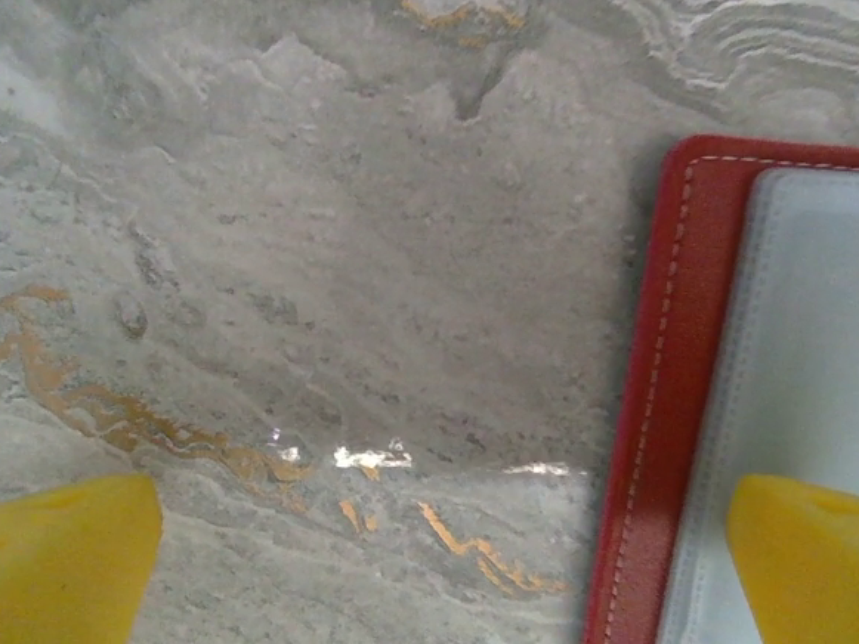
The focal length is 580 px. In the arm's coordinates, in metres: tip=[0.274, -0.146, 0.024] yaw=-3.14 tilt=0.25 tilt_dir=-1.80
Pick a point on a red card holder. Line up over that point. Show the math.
Red card holder: at (711, 172)
Spot straight below the gripper: (439, 474)
Error right in the picture ~ 0.042 m
Error up in the picture ~ 0.053 m
Picture right, in the arm's axes = (cos(yaw), sin(yaw)) = (cos(-3.14), sin(-3.14)) = (-1.000, -0.002)
Picture up, in the arm's axes = (-sin(yaw), cos(yaw)) = (0.002, -1.000)
Move = error right * picture right + error up * picture up = 0.042 * (-1.000, -0.002) + 0.053 * (0.002, -1.000) = (-0.042, -0.053) m
Target = tip + move = (0.274, -0.146) + (-0.042, -0.053) = (0.232, -0.199) m
Distance to move = sqrt((-0.042)**2 + (-0.053)**2) = 0.068 m
Already lined up (within 0.02 m)? 0.068 >= 0.02, so no
